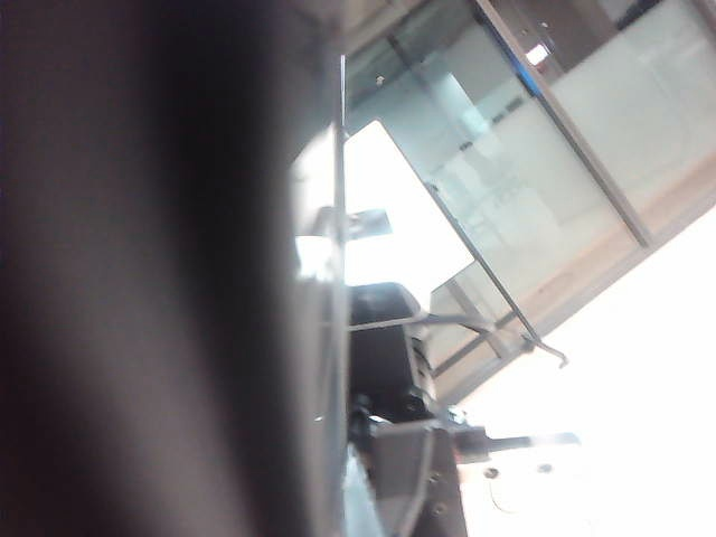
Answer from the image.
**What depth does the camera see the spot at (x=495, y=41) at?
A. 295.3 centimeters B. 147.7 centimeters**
A.

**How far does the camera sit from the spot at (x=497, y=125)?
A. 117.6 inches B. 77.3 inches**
A.

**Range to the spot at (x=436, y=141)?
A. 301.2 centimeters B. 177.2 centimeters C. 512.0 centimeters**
A.

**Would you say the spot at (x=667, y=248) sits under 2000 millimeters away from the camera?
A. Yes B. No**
B.

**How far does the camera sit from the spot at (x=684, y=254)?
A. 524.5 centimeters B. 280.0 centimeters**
B.

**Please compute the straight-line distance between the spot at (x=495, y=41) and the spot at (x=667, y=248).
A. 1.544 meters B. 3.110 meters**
A.

